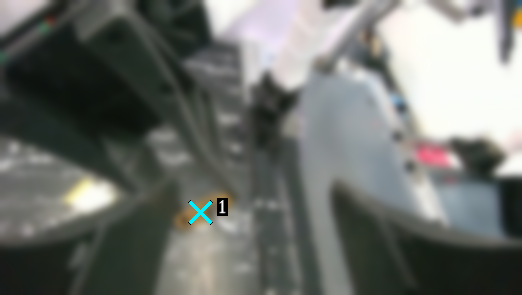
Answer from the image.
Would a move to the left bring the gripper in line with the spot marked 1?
yep

